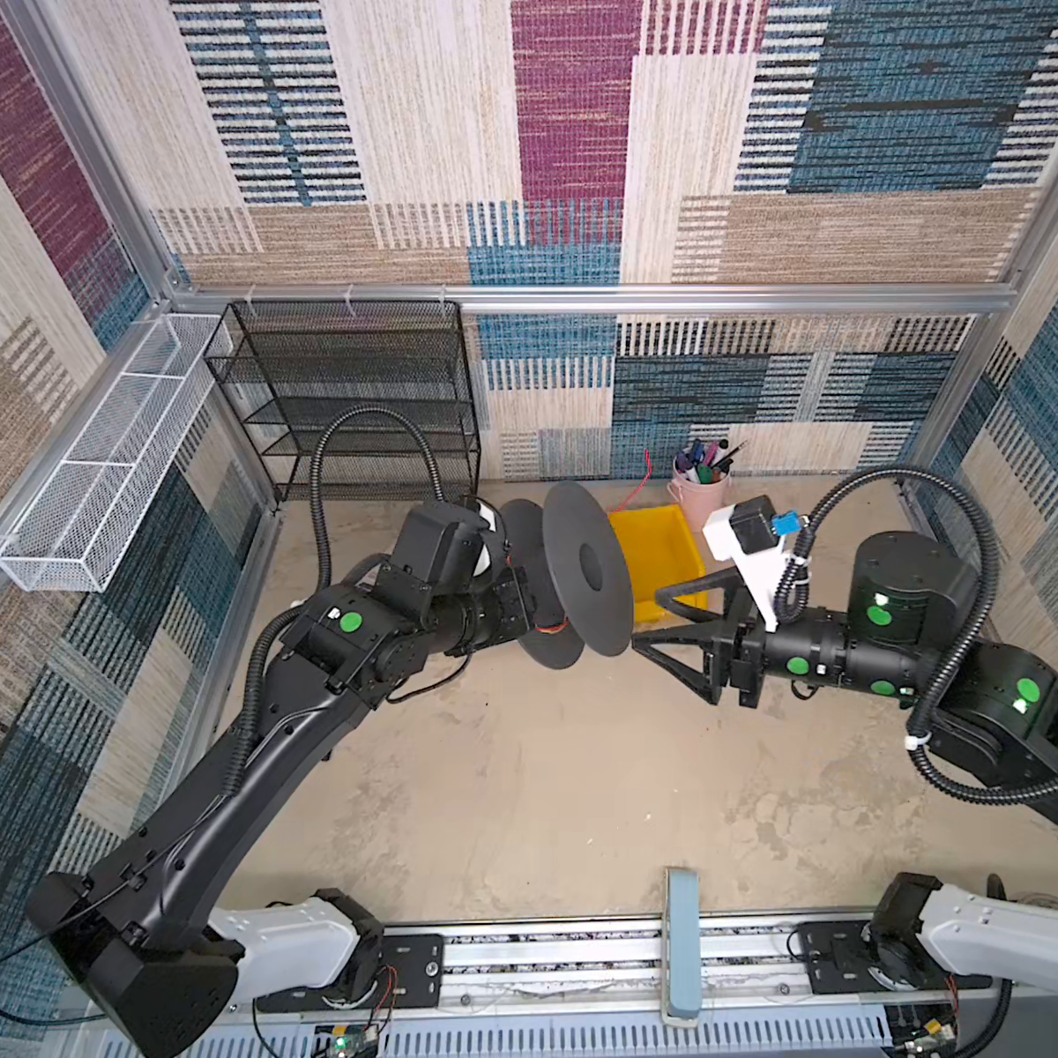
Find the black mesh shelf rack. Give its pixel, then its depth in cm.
(349, 392), 112.2 cm
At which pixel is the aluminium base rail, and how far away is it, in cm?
(584, 988), 73.6 cm
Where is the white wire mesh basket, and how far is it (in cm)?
(75, 532), 71.5 cm
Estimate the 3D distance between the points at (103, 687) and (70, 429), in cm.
30.8
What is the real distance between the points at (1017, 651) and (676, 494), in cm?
70.0
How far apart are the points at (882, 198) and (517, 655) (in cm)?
77.5
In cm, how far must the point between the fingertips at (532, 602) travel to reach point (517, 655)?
6.2
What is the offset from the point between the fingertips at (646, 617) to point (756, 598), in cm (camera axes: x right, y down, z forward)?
7.1, -2.2, -7.4
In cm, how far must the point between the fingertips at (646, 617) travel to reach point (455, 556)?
16.6
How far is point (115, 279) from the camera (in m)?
0.867
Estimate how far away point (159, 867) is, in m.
0.391
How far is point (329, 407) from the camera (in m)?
1.138
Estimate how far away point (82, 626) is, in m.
0.785
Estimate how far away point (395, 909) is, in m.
0.785
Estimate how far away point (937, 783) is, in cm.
42.6
